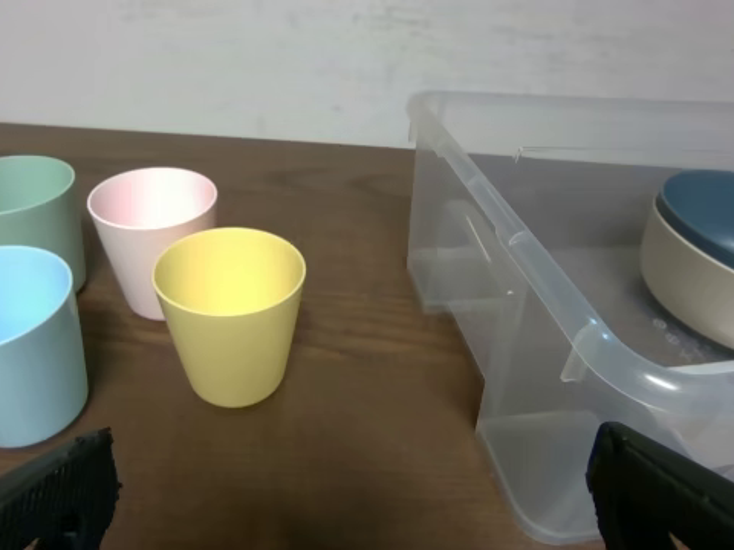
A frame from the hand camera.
Compute the depth difference, pixel (126, 301) minus pixel (721, 463). Use centimetres.
Answer:
In this image, pixel (126, 301) is behind pixel (721, 463) by roughly 14.6 centimeters.
Compute the depth difference, pixel (222, 135) minus pixel (540, 443). Use centimetres.
Answer:
In this image, pixel (222, 135) is behind pixel (540, 443) by roughly 37.9 centimeters.
Compute the depth difference, pixel (433, 463) minus pixel (535, 269). Use centimetres.
Answer:
In this image, pixel (433, 463) is behind pixel (535, 269) by roughly 8.5 centimeters.
Guess how far pixel (465, 501) is from the lens. Use centimetres.
Answer:
The z-distance from the camera to pixel (465, 501) is 25.6 centimeters.
Estimate the real-world distance between pixel (433, 463) and pixel (126, 301). Use centimetres.
Answer:
As the crow flies, pixel (433, 463) to pixel (126, 301) is 23.7 centimeters.
